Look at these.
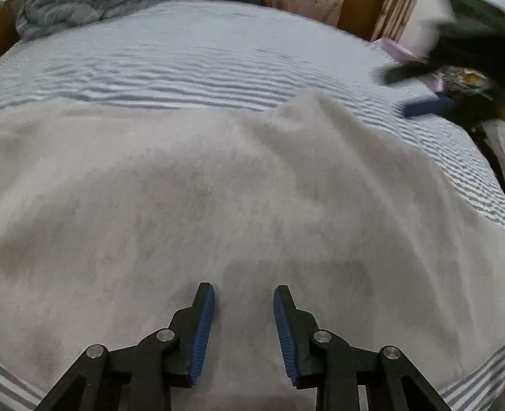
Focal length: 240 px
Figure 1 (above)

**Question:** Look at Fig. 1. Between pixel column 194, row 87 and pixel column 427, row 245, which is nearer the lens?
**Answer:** pixel column 427, row 245

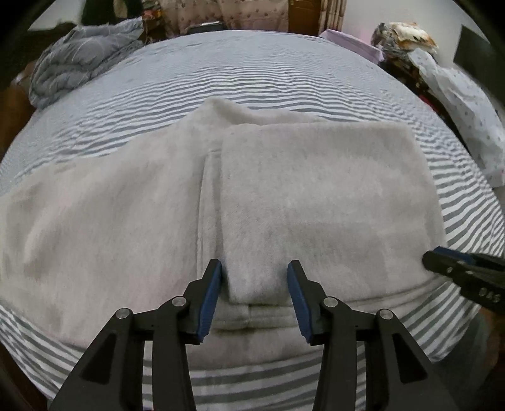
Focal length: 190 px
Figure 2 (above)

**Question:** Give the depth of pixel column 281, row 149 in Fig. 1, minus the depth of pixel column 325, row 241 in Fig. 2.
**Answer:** 44 mm

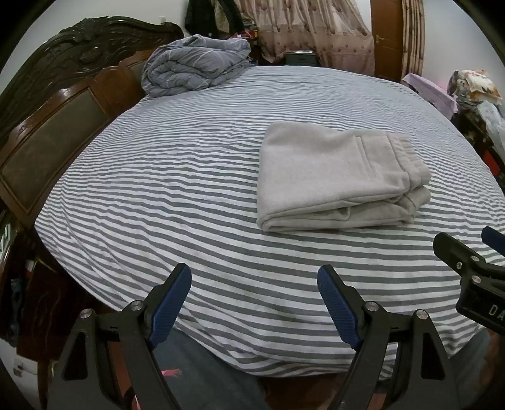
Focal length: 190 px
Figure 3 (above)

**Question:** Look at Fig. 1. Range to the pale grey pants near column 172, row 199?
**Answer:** 130 mm

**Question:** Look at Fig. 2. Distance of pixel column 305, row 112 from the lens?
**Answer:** 248 mm

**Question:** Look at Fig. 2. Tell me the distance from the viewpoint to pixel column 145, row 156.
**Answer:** 165 mm

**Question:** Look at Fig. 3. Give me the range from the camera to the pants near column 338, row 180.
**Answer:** 256 mm

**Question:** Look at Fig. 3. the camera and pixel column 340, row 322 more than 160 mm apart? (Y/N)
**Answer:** N

